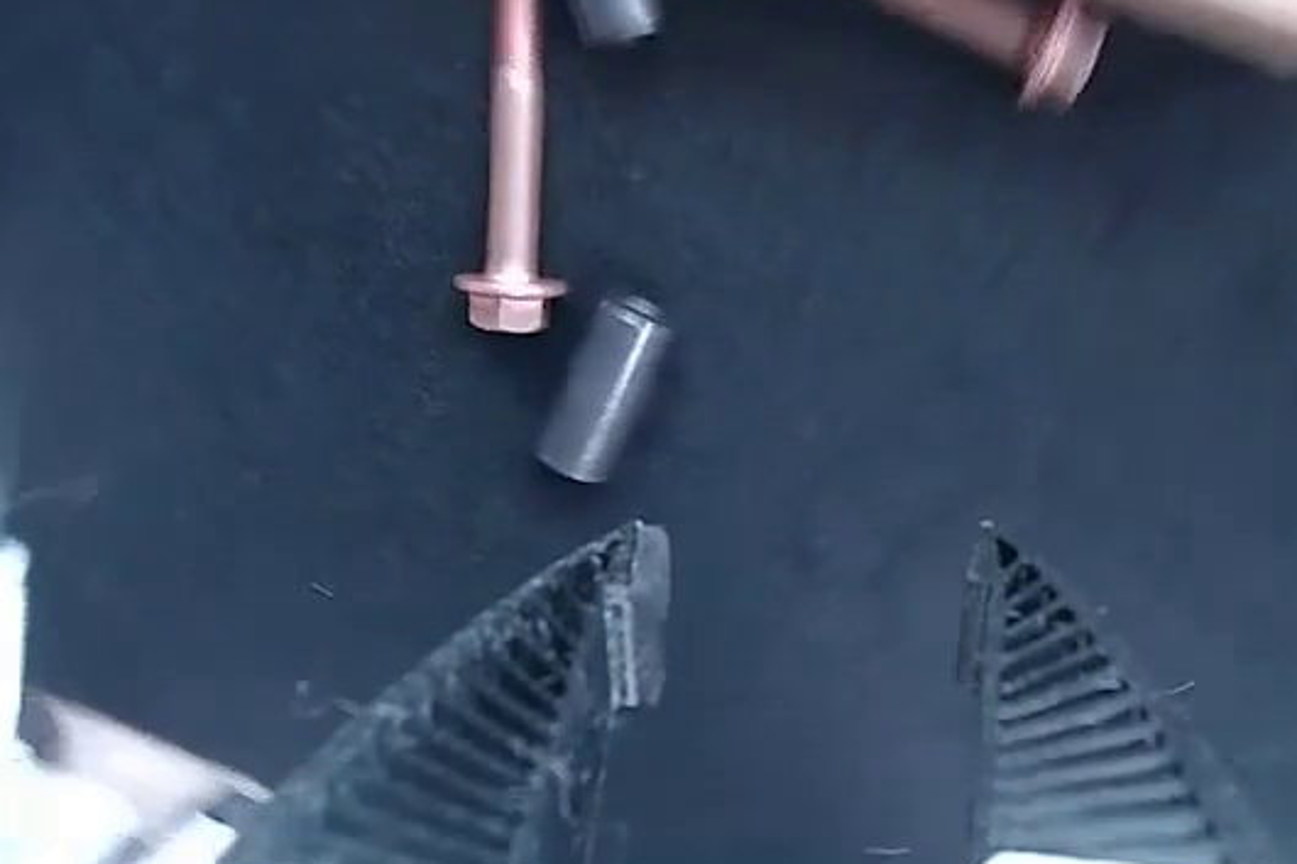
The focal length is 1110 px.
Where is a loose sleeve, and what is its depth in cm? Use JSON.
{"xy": [603, 387], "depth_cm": 21.8}
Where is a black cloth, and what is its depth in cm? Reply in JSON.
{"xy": [970, 263], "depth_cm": 22.2}
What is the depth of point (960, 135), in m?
0.22
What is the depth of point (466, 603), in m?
0.25
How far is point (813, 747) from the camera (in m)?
0.25
